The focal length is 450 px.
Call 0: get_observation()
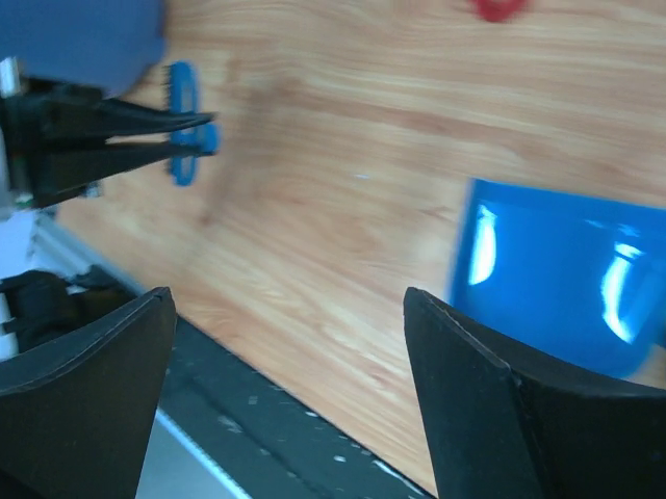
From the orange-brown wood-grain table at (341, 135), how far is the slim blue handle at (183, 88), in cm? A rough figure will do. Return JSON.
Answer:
{"value_cm": 14}
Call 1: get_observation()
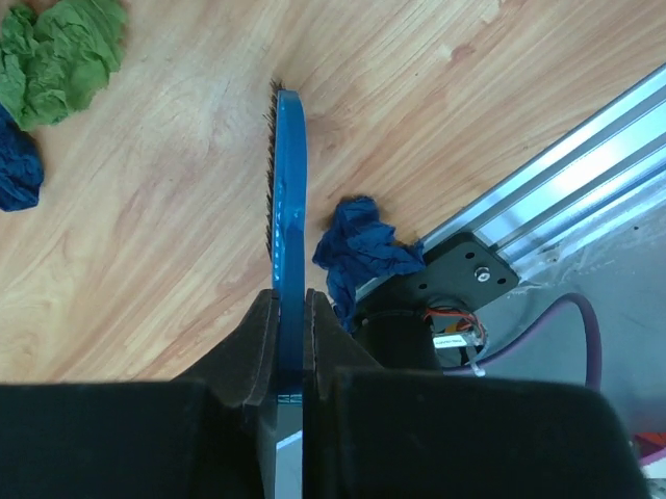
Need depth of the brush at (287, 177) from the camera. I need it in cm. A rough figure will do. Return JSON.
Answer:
{"value_cm": 13}
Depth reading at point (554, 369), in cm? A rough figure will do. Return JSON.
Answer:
{"value_cm": 43}
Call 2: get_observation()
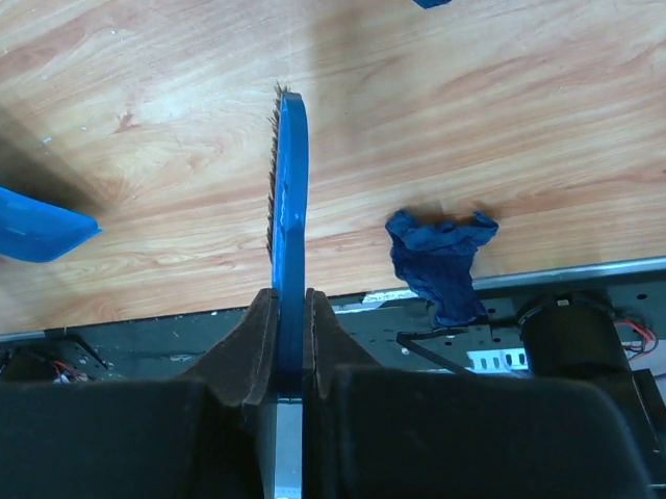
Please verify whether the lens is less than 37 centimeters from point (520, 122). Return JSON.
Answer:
{"value": true}
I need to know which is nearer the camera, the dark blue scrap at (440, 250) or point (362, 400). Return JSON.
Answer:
{"value": "point (362, 400)"}
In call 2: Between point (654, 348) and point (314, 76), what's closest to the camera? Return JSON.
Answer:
{"value": "point (314, 76)"}
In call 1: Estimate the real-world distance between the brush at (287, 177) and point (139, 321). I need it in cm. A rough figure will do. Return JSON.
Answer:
{"value_cm": 27}
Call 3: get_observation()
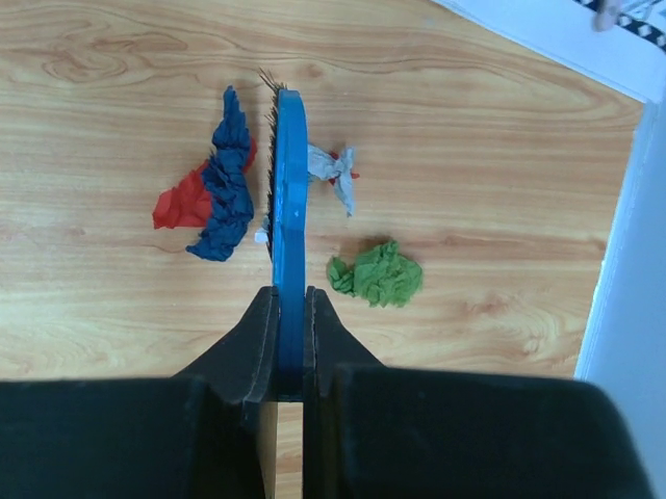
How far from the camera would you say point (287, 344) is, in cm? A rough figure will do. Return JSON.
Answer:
{"value_cm": 10}
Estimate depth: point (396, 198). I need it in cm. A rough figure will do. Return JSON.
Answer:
{"value_cm": 33}
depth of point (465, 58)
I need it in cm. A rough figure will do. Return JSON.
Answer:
{"value_cm": 31}
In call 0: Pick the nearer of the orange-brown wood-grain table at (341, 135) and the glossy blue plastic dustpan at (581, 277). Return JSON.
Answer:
{"value": "glossy blue plastic dustpan"}
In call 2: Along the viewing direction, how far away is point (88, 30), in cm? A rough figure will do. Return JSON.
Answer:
{"value_cm": 26}
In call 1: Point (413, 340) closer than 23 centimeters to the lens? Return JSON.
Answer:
{"value": false}
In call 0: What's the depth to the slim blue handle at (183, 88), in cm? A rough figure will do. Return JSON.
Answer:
{"value_cm": 34}
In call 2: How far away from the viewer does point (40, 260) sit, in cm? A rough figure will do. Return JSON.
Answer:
{"value_cm": 36}
